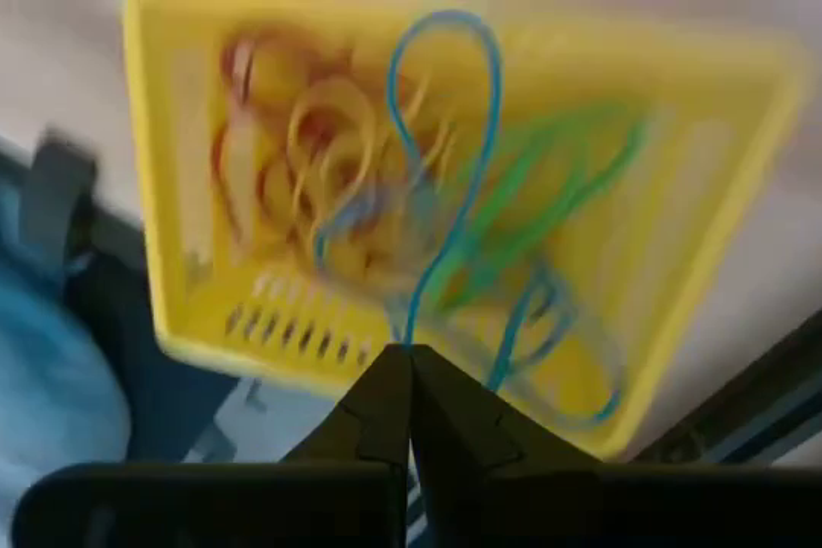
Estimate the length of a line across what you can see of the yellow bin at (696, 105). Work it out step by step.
True size ≈ 15.4 cm
Edge pixels: (137, 147), (720, 257)
Size in the image = √((720 - 137)² + (257 - 147)²) = 593 px
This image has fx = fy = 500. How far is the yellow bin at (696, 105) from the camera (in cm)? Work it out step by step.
Distance = focal length × true size / size in the image = 500 × 15.4 / 593 = 13.0 cm
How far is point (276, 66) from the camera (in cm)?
16.6
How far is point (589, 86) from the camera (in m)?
0.15
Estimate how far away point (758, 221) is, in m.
0.16
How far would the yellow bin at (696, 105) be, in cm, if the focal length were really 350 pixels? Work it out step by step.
Distance = focal length × true size / size in the image = 350 × 15.4 / 593 = 9.1 cm
